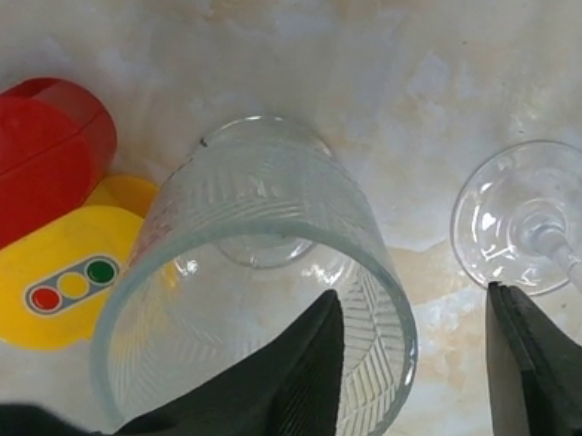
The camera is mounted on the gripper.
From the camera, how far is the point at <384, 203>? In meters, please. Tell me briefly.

Maybe 0.247 m.

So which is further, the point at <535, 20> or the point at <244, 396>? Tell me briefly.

The more distant is the point at <535, 20>.

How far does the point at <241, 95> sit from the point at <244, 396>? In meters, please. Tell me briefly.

About 0.158 m.

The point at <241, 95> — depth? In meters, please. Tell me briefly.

Depth: 0.232 m.

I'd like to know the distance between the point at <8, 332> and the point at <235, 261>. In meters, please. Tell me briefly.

I'd say 0.076 m.

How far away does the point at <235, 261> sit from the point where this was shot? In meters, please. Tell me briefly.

0.249 m or so.

